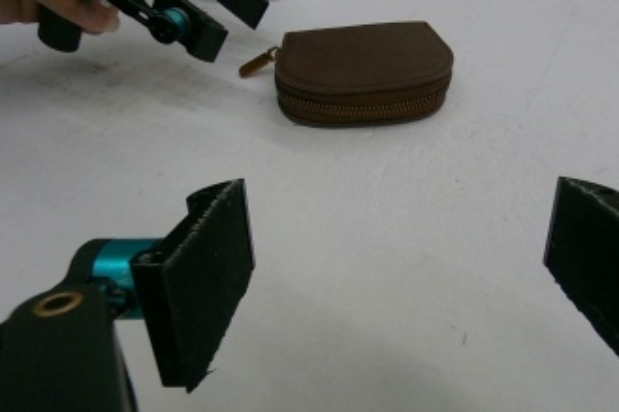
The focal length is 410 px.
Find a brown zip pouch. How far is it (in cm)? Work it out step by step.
Position in the image: (364, 70)
Endpoints: (276, 81), (452, 68)
Span in the image = sqrt((452 - 276)^2 + (81 - 68)^2) = 176 px
True span ≈ 10.1 cm
Distance = focal length * true span / span in the image = 410 * 10.1 / 176 = 23.5 cm
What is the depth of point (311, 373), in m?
0.143
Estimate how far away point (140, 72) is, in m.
0.291
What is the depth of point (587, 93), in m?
0.264
